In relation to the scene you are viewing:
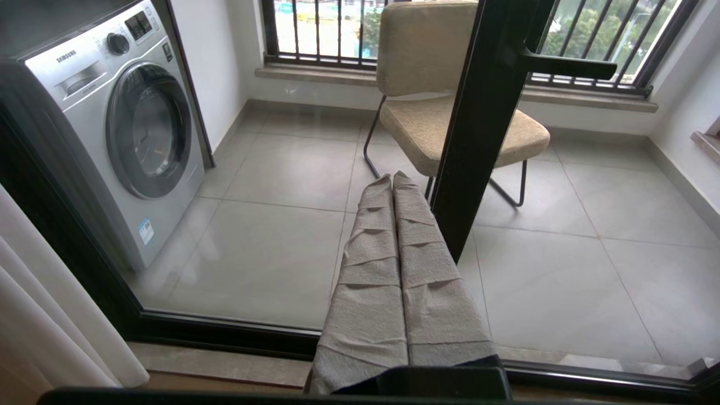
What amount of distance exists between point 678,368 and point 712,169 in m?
1.13

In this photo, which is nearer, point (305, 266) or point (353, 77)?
point (305, 266)

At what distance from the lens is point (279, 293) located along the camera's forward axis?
135.1 centimetres

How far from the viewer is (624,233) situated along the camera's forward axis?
1618 mm

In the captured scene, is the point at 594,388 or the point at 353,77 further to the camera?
the point at 353,77

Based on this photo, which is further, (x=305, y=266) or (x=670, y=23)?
(x=670, y=23)

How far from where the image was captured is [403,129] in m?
1.45

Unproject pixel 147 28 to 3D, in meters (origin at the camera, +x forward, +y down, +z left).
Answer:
(1.210, -0.613, 0.725)

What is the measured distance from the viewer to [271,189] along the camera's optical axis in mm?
1741

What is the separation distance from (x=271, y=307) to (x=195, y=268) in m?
0.37

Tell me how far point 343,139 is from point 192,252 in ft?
3.31

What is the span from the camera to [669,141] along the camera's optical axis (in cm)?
198.2

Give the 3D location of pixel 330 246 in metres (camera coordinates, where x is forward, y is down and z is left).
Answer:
(1.521, 0.161, 0.123)

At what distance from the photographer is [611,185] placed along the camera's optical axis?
1858 millimetres

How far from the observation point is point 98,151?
1031mm

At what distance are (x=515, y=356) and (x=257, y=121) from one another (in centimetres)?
176.8

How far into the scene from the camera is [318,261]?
4.802 ft

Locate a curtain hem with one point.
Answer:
[44,315]
